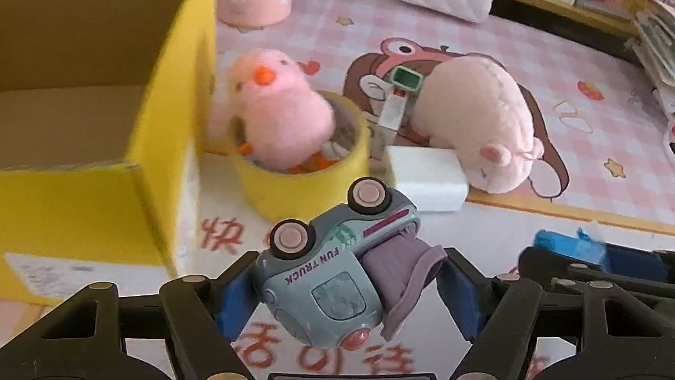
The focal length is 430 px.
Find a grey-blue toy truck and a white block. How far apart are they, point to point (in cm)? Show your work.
Grey-blue toy truck: at (335, 276), depth ≈ 11.8 cm
White block: at (427, 170), depth ≈ 27.5 cm
Gap across the image ≈ 5.8 cm
Depth gap = 27.5 - 11.8 = 15.7 cm
Total distance = √(gap across the image² + depth gap²) = √(5.8² + 15.7²) = 16.7 cm
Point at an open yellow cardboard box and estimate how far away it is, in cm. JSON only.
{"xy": [67, 127], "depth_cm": 28.5}
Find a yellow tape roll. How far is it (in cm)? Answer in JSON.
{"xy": [301, 184], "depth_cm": 22.9}
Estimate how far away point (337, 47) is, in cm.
42.1
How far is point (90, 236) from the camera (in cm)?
14.6
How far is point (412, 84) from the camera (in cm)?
32.1
